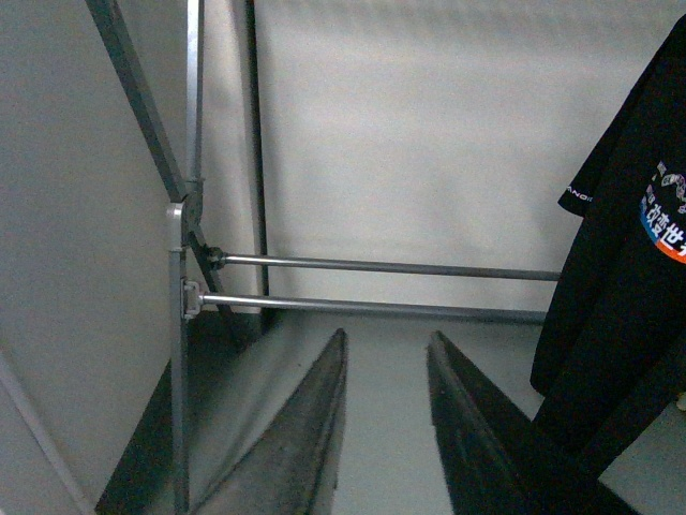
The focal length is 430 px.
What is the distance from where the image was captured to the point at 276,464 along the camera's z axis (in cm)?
6.1

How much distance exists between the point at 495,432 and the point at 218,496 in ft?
0.140

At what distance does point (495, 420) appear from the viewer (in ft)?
0.231

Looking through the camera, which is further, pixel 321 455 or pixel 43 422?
pixel 43 422

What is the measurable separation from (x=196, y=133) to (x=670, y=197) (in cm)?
85.3

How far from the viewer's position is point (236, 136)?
3.788ft

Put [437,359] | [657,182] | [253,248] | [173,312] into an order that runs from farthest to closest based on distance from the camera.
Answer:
[253,248] > [173,312] > [657,182] > [437,359]

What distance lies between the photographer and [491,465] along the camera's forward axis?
6.7cm

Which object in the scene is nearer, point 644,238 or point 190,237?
point 644,238

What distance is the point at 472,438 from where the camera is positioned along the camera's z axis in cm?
7.4

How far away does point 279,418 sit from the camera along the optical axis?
7.1 cm

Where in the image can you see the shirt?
[632,268]

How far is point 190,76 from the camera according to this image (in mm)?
871

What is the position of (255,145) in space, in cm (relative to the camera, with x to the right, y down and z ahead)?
(-25.1, -34.2, 123.5)

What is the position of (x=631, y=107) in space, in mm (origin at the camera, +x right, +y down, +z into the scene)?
(488, -263, 714)

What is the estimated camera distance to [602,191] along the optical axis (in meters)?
0.771

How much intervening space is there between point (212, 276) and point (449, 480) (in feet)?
3.378

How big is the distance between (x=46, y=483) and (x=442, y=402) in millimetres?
953
